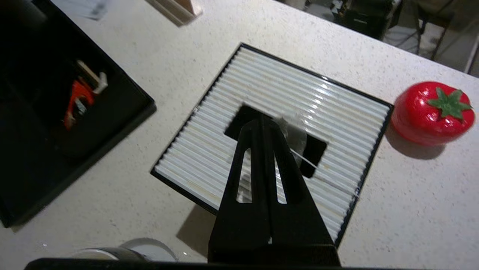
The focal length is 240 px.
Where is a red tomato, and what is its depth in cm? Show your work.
Location: (433, 113)
Endpoints: (423, 144), (443, 84)
Span in pixels = √((443 − 423)² + (144 − 84)²) = 63 px
Actual span ≈ 7.9 cm
Distance = focal length × actual span ÷ span in pixels = 240 × 7.9 ÷ 63 = 30.1 cm
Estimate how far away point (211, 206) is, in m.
0.171
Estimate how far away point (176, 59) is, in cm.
41.9
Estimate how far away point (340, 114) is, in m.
0.186
